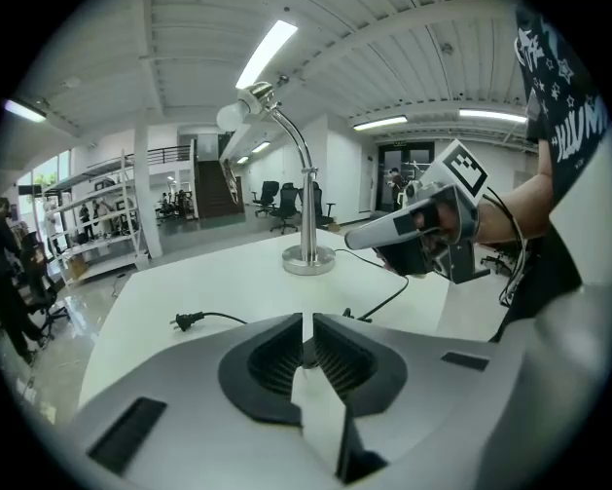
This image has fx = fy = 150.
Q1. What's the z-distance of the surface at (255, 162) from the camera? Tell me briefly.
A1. 13.8 feet.

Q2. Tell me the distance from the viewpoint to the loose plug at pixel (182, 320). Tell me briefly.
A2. 0.6 feet from the camera.

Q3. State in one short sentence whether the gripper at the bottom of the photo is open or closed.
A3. The gripper looks closed, or nearly so.

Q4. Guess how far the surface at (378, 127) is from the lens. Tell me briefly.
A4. It's 9.6 feet away.

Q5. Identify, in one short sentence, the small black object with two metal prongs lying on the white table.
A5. It is an electrical plug on a cord.

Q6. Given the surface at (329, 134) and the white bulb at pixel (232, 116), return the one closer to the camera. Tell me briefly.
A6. The white bulb at pixel (232, 116), by the look of it.

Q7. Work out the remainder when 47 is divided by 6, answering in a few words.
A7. The remainder is 5.

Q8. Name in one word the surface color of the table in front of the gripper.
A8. White

